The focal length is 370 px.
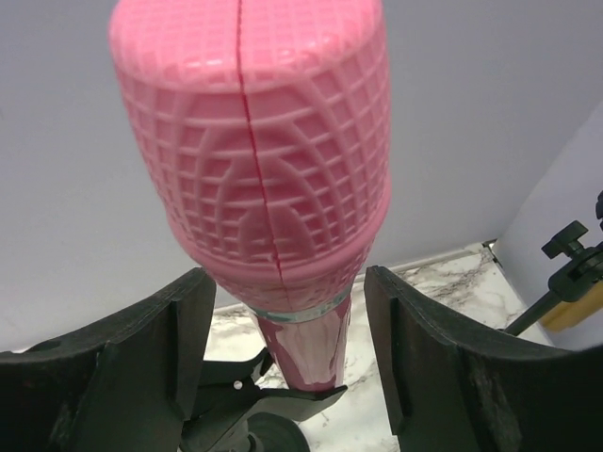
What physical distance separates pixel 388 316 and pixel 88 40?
0.772 ft

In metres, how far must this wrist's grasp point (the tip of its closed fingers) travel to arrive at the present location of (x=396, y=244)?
0.389

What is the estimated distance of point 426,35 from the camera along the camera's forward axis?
27.6cm

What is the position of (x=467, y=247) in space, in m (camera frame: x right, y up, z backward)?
(0.254, -0.030, -0.572)

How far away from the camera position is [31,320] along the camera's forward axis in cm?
42.8

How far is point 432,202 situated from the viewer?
460 mm

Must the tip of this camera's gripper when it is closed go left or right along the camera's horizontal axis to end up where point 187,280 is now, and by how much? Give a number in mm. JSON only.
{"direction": "left", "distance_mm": 34}

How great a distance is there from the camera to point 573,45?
1.053 feet

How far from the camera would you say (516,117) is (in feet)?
1.235

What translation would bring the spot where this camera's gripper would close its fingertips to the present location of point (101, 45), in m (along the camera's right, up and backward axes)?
(-0.118, 0.131, -0.075)

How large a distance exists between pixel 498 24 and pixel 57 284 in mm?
482

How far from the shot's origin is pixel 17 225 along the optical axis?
0.316 metres

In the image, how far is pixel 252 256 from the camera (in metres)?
0.068

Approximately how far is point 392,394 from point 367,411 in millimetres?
358

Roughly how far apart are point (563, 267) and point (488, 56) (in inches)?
7.21

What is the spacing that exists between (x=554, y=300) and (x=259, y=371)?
21.4cm

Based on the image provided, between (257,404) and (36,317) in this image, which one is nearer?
(257,404)

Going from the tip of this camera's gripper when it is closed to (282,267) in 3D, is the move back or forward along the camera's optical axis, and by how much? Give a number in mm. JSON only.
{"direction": "back", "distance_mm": 79}

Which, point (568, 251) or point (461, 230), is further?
point (461, 230)

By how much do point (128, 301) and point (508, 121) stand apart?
0.475 metres

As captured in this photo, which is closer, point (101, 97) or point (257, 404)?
point (257, 404)

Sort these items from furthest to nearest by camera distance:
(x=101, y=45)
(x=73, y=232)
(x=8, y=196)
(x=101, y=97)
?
(x=73, y=232), (x=8, y=196), (x=101, y=97), (x=101, y=45)

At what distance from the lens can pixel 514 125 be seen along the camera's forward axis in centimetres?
38.5

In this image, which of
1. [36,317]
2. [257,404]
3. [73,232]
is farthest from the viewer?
[36,317]

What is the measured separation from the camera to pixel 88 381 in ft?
0.205

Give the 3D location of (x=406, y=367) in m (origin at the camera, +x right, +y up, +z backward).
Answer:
(0.026, -0.036, -0.094)

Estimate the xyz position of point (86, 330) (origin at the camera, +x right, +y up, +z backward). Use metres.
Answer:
(-0.051, -0.024, -0.086)
